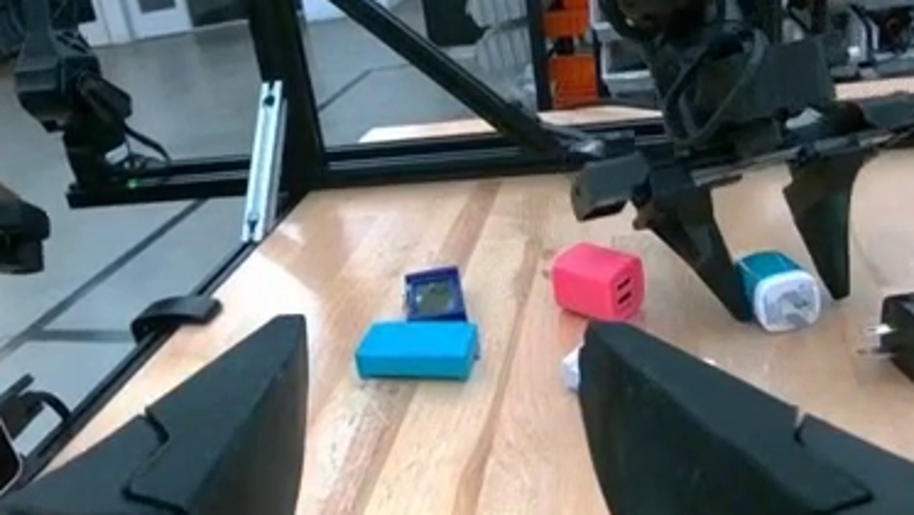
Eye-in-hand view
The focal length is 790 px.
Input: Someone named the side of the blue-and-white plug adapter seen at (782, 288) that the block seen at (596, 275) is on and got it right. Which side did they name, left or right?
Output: left
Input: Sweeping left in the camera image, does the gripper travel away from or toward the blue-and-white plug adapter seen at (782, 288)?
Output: away from
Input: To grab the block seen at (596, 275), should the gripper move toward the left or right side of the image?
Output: right
